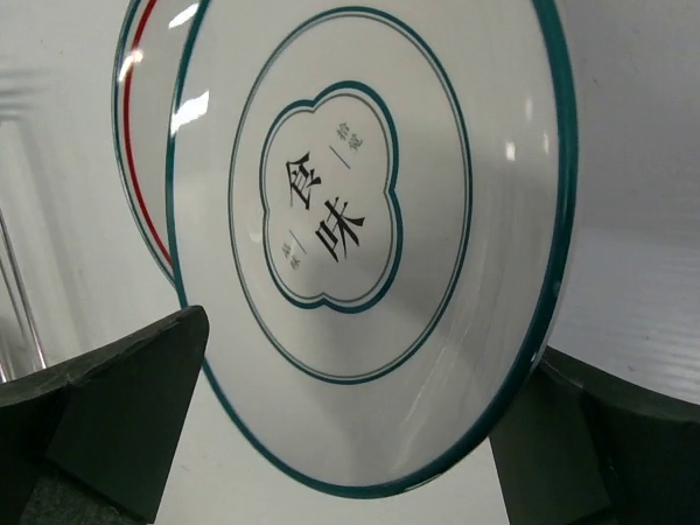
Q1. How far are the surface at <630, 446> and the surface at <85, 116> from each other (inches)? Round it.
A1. 11in

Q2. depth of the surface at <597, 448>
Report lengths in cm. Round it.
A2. 7cm

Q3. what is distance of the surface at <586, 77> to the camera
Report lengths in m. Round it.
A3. 0.15m

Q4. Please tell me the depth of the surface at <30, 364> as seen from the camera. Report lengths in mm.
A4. 357mm

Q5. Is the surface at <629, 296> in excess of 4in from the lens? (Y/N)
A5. Y

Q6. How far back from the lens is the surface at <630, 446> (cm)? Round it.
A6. 6cm

